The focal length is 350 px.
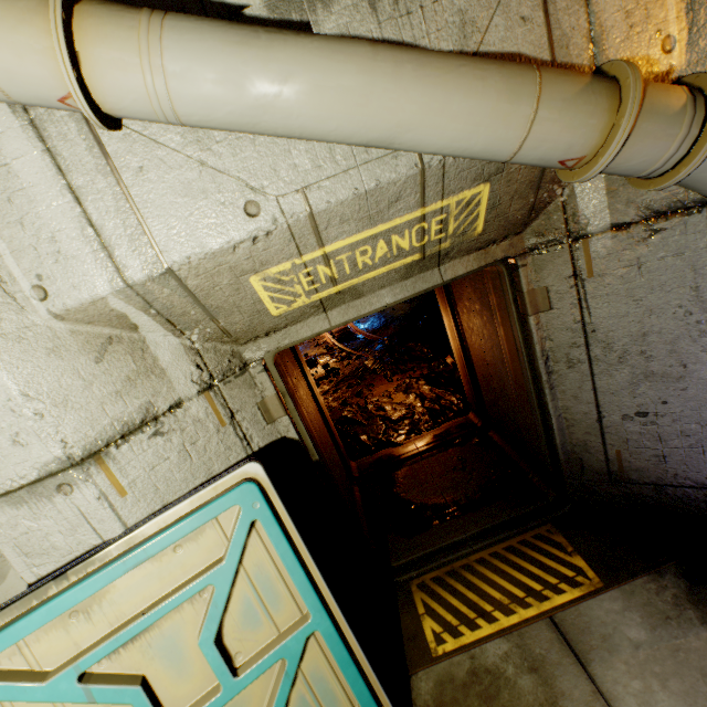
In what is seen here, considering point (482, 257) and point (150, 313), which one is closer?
point (150, 313)

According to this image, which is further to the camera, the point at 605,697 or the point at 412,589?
the point at 412,589

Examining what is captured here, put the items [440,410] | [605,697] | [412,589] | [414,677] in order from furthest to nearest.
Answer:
[440,410] → [412,589] → [414,677] → [605,697]

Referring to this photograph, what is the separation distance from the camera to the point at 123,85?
1317 mm

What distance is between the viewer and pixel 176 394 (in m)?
2.17

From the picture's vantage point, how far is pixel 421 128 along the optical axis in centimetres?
146

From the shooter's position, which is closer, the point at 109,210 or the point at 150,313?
the point at 109,210

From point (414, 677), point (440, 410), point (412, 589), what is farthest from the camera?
point (440, 410)

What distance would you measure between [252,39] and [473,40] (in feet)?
3.44

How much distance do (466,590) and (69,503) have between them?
294cm

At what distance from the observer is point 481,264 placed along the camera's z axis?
2512mm

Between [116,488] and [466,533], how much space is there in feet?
9.55

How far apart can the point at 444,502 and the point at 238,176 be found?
3.62m

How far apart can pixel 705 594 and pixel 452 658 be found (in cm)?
179

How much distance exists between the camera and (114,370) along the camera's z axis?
1.96m

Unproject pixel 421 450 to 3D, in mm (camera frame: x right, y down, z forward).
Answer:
(906, 1289, 4715)

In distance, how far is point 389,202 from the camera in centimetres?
189

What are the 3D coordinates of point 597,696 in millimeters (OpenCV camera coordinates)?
(1488, 2096, 2160)

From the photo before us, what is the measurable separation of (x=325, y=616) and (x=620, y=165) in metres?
2.77

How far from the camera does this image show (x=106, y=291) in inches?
68.9

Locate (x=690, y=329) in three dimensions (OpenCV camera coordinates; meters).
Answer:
(2.19, -0.15, 2.29)

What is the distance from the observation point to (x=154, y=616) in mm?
1748

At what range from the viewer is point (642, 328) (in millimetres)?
2412
